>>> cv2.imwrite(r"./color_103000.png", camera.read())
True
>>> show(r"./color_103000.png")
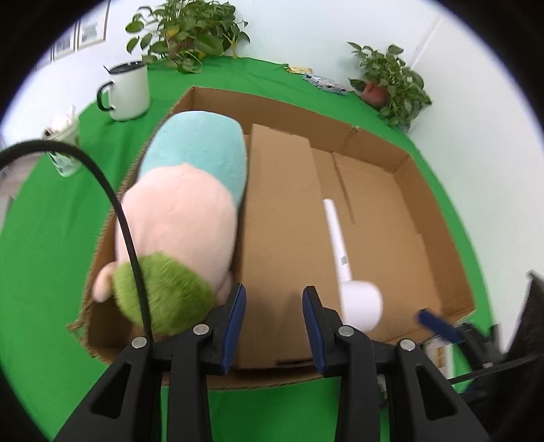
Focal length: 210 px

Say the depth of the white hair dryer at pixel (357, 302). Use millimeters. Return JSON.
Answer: {"value_mm": 171}
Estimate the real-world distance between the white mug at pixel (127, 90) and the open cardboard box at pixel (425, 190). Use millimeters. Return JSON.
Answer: {"value_mm": 629}
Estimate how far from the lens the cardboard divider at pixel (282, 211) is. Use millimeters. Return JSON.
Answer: {"value_mm": 185}
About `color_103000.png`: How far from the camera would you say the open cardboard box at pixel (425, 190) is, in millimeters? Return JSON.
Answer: {"value_mm": 341}
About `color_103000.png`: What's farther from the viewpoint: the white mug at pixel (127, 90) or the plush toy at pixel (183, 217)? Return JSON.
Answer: {"value": "white mug"}
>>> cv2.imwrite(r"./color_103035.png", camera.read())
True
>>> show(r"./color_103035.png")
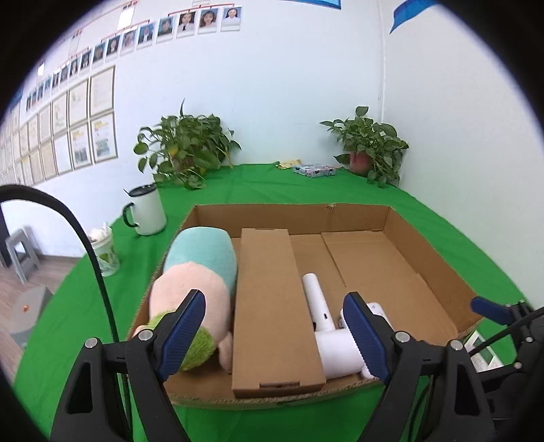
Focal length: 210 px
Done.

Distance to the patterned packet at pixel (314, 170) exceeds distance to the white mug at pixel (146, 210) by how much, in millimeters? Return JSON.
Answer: {"value_mm": 502}
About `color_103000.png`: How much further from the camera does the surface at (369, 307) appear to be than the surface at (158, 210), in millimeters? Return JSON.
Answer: {"value_mm": 67}
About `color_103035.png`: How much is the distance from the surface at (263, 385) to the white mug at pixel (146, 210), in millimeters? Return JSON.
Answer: {"value_mm": 476}
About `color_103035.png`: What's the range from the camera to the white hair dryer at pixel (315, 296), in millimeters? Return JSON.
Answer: {"value_mm": 273}
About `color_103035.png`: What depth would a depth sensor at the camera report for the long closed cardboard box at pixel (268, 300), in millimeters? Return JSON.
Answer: {"value_mm": 231}
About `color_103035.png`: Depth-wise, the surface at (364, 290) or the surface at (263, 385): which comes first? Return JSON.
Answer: {"value": "surface at (263, 385)"}
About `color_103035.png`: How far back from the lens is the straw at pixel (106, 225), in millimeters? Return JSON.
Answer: {"value_mm": 338}
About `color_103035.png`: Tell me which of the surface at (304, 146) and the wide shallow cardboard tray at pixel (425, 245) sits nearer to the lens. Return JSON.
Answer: {"value": "wide shallow cardboard tray at pixel (425, 245)"}
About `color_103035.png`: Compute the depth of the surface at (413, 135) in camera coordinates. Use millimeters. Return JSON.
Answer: {"value_mm": 770}
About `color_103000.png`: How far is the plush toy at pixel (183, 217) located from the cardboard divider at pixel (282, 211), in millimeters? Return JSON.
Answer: {"value_mm": 94}
